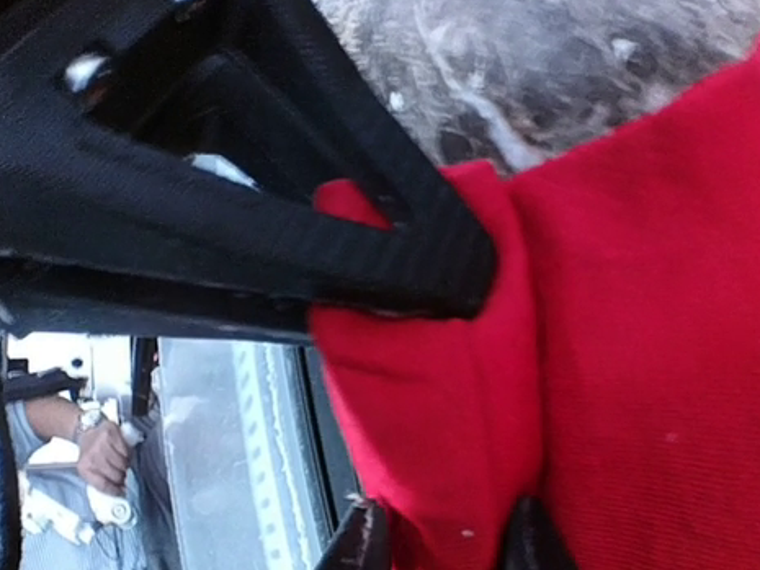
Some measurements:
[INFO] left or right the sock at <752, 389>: Right.
